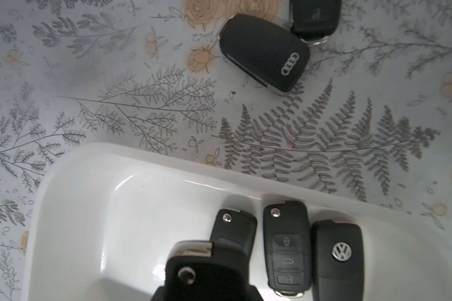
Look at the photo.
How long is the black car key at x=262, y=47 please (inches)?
2.6
